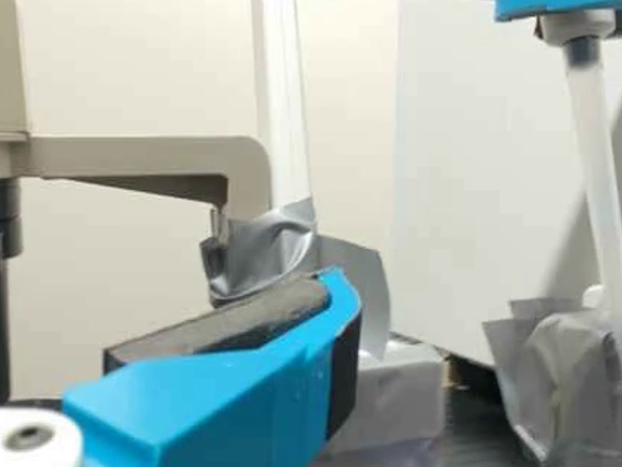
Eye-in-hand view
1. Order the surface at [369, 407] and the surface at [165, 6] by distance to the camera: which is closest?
the surface at [369, 407]
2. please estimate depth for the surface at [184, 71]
99.2 centimetres
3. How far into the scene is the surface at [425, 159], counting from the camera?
68.7 centimetres
